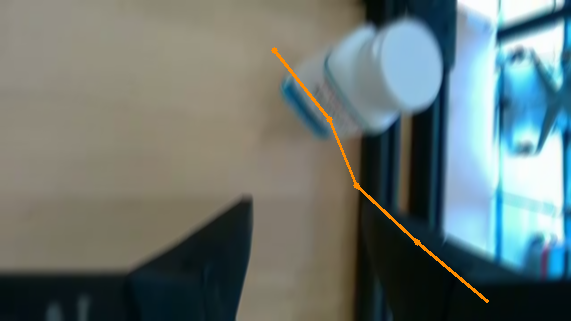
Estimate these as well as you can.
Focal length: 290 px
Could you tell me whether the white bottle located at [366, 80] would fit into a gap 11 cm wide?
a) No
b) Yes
b

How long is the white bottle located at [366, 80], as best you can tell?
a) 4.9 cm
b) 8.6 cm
b

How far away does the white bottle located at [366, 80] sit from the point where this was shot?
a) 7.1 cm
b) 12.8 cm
b

